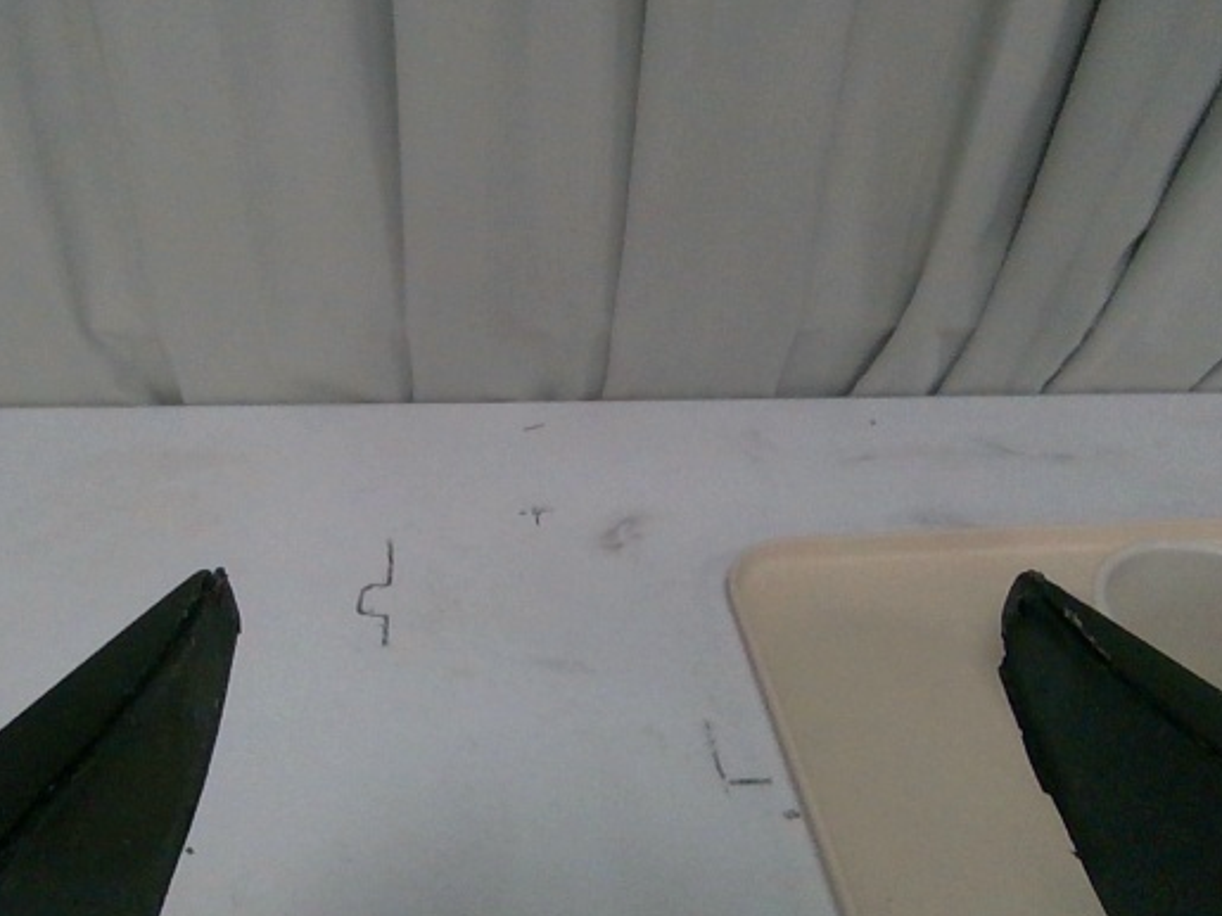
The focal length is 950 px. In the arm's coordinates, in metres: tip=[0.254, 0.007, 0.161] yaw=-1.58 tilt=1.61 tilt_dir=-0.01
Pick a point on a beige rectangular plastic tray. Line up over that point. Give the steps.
Beige rectangular plastic tray: pixel (874, 644)
Where the gripper would land: below the image
Error right in the image ≈ 0.162 m
Error up in the image ≈ 0.241 m
Image right, in the arm's axes = (cos(yaw), sin(yaw)) = (cos(-1.58), sin(-1.58)) = (-0.009, -1.000)
Image up, in the arm's axes = (-sin(yaw), cos(yaw)) = (1.000, -0.009)
Move = error right * image right + error up * image up = 0.162 * (-0.009, -1.000) + 0.241 * (1.000, -0.009) = (0.240, -0.164) m
New position = tip + move = (0.254, 0.007) + (0.240, -0.164) = (0.494, -0.157) m
Distance to move = sqrt(0.240^2 + (-0.164)^2) = 0.291 m
Lined up already (within 0.02 m)? 0.291 >= 0.02, so no
